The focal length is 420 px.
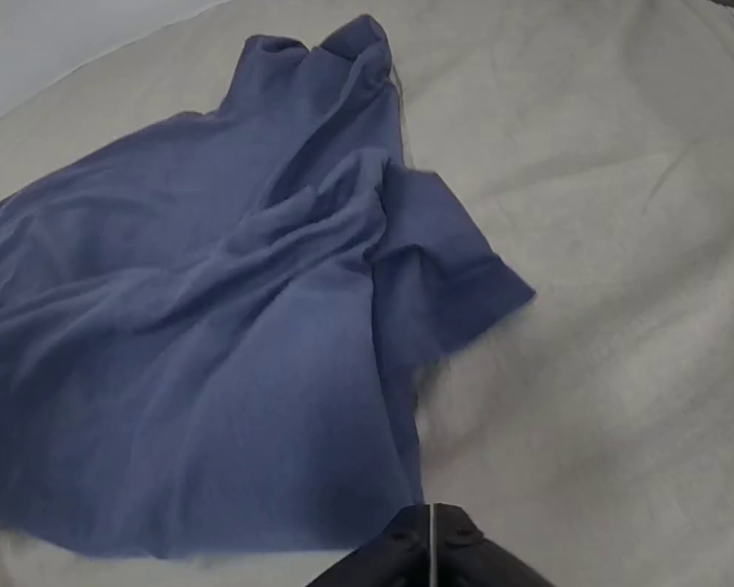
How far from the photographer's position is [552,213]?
8.34 inches

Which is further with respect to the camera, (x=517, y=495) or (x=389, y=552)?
(x=517, y=495)

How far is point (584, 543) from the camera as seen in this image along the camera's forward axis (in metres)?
0.120

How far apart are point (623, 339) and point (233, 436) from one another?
17.2 cm

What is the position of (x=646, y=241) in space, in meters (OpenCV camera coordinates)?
(0.146, -0.031, 0.189)

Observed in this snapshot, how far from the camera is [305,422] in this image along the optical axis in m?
0.154

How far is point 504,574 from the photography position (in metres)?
0.066

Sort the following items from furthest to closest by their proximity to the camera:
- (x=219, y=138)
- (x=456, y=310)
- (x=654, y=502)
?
(x=219, y=138), (x=456, y=310), (x=654, y=502)

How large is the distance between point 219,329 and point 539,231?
0.169 metres

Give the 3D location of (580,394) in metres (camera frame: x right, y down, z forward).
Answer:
(0.087, 0.041, 0.153)

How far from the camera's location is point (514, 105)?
0.900 ft

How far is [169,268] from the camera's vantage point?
23.7 cm

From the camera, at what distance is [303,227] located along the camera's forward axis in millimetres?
220

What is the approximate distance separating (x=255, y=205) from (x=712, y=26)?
0.564 metres

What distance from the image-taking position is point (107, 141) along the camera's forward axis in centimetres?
38.7

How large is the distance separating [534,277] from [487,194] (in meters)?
0.062

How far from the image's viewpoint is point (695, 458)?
0.408 ft

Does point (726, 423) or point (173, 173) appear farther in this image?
point (173, 173)

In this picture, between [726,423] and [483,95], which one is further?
[483,95]

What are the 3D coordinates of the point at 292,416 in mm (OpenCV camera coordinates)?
(-29, 47, 156)

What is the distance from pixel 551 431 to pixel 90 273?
30.0 centimetres

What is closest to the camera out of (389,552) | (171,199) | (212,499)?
(389,552)

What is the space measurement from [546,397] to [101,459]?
8.43 inches
